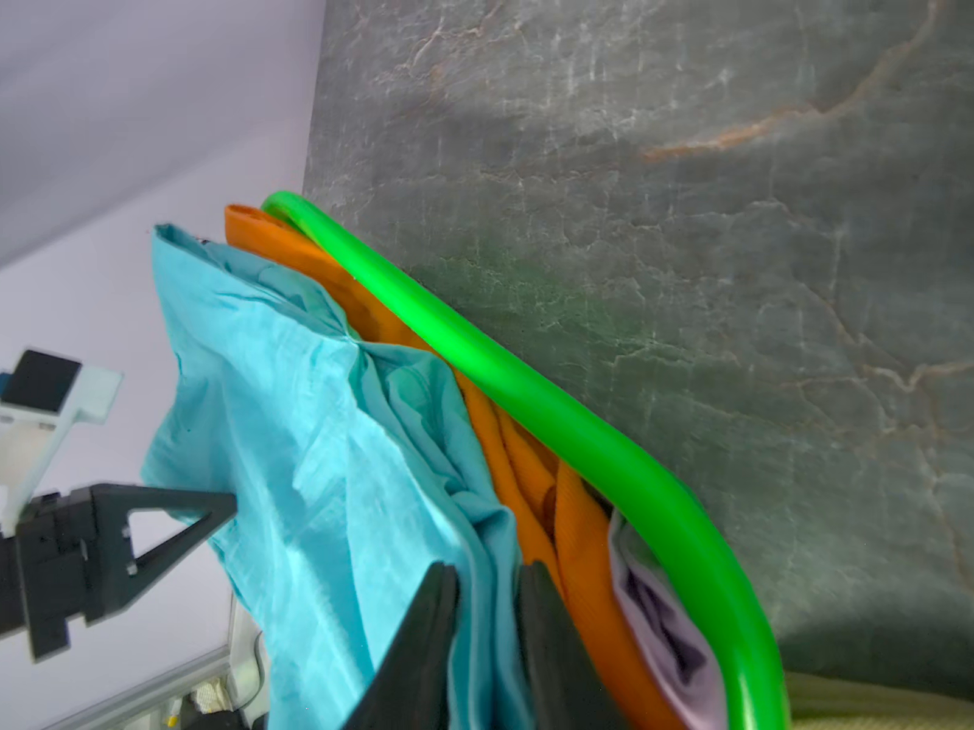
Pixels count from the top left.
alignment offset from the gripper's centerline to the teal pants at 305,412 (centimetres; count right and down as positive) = -9.3, 3.3
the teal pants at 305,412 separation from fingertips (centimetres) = 15.6
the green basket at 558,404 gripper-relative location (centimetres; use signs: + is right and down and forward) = 2.5, -1.8, 4.9
